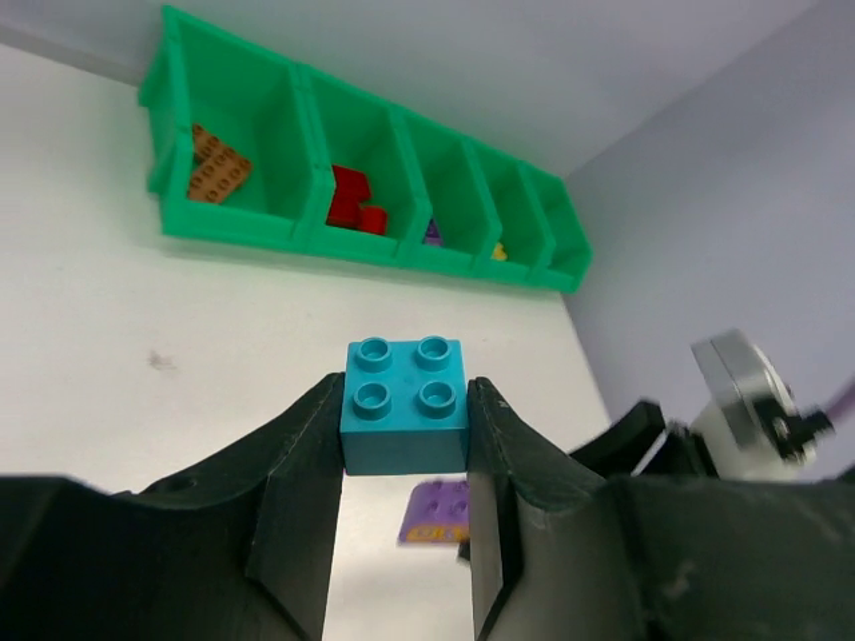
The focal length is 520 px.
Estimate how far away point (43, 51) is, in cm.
41.5
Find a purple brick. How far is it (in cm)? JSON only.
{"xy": [437, 510], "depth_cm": 28.4}
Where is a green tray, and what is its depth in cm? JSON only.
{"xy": [298, 120], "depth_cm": 46.0}
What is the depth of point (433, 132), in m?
0.62
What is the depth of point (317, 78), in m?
0.50
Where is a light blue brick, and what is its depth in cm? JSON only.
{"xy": [405, 419], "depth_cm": 12.4}
